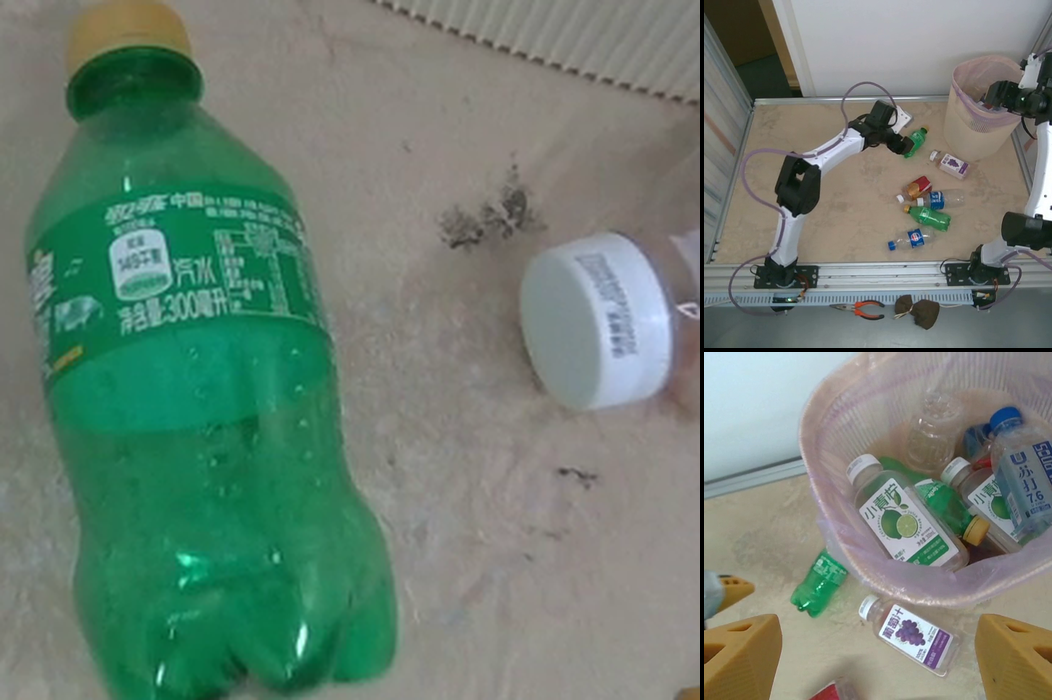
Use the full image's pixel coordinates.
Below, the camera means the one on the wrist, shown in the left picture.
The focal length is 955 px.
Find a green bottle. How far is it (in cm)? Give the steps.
Position in the image: (203, 471)
Edges: (45, 387), (326, 317)
Span in the image = √((326 - 45)² + (387 - 317)²) = 290 px
Real span ≈ 5.7 cm
Distance = focal length × real span / span in the image = 955 × 5.7 / 290 = 18.8 cm
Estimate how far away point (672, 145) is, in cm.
27.3
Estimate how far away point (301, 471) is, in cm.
17.6
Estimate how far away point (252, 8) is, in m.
0.28
